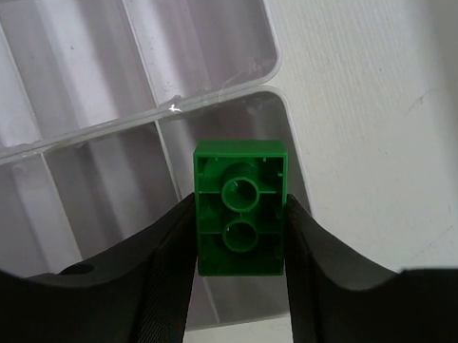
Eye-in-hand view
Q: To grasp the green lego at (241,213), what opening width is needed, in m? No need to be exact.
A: Roughly 0.03 m.
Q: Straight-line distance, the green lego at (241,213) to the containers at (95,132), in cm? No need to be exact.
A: About 7 cm, straight-line.
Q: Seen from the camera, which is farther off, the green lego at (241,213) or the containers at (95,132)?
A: It would be the containers.
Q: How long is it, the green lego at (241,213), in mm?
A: Probably 48 mm.
